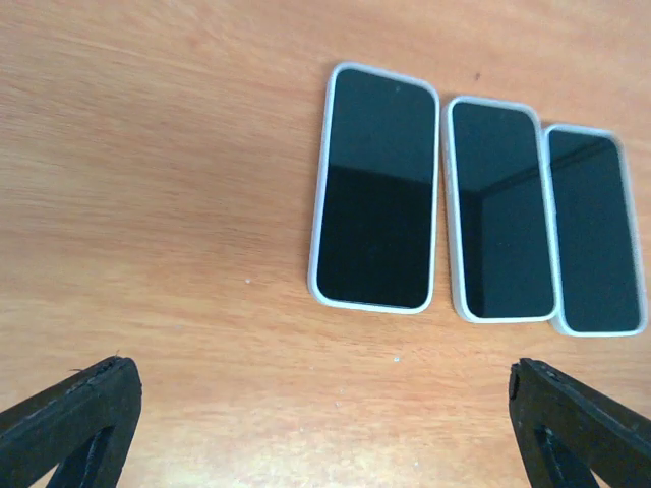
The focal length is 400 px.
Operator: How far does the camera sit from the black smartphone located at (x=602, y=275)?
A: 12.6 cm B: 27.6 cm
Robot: B
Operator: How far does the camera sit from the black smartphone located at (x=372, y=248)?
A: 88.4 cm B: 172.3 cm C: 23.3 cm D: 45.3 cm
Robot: C
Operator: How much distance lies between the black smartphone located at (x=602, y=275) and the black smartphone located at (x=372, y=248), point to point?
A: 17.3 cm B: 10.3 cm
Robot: A
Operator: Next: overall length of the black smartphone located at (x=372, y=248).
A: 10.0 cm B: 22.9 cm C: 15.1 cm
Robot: C
